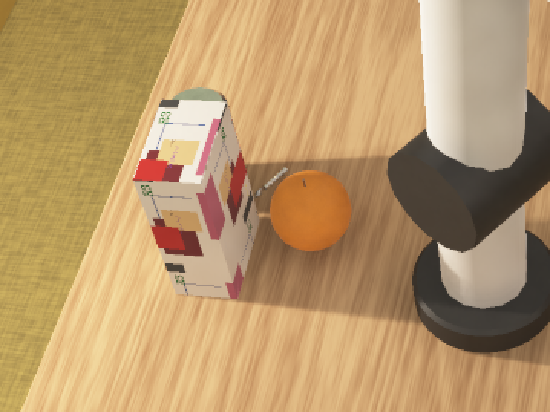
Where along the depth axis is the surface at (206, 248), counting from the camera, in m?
roughly 1.3 metres
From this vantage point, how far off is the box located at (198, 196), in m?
roughly 1.2 metres
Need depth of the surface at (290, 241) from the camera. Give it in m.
roughly 1.3 metres
